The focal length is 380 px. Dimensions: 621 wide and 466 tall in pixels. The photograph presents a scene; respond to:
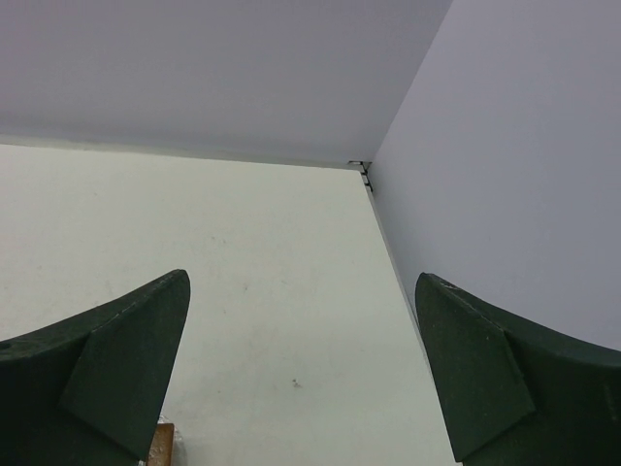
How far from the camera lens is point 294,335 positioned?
485 millimetres

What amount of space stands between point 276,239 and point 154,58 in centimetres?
31.0

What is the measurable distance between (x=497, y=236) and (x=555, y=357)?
1.385 ft

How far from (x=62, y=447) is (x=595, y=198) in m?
0.41

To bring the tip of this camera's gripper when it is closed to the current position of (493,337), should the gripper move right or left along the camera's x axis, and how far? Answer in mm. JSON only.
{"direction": "right", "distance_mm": 45}

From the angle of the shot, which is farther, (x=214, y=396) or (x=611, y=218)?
(x=214, y=396)

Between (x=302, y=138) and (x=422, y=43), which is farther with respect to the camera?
(x=302, y=138)

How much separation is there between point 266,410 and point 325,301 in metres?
0.16

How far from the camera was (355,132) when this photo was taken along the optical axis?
2.301 ft

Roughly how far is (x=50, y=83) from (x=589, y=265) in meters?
0.70

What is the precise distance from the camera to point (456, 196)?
1.700 feet

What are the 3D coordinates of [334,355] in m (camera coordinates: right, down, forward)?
(0.032, 0.156, 0.481)

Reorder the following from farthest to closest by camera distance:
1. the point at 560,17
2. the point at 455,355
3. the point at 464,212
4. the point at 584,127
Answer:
1. the point at 464,212
2. the point at 560,17
3. the point at 584,127
4. the point at 455,355

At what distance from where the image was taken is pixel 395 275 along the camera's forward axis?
23.07 inches

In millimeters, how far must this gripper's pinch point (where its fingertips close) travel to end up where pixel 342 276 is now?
417

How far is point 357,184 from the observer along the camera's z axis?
69.5 centimetres

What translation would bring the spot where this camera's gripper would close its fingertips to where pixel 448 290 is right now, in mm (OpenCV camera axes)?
(46, -1, -32)

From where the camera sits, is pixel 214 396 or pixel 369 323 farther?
pixel 369 323

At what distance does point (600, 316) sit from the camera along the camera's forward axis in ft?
1.09

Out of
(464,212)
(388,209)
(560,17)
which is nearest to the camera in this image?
(560,17)

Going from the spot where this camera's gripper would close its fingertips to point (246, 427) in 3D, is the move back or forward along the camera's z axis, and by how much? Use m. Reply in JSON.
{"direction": "forward", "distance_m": 0.257}

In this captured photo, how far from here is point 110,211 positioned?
530 millimetres

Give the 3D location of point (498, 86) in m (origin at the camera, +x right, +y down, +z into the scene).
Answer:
(0.228, -0.174, 0.454)

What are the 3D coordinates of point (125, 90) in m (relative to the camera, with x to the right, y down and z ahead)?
(-0.276, -0.212, 0.571)

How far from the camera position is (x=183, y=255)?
1.694 ft

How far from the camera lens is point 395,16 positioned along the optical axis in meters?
0.54

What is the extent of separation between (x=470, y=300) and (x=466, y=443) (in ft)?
0.12
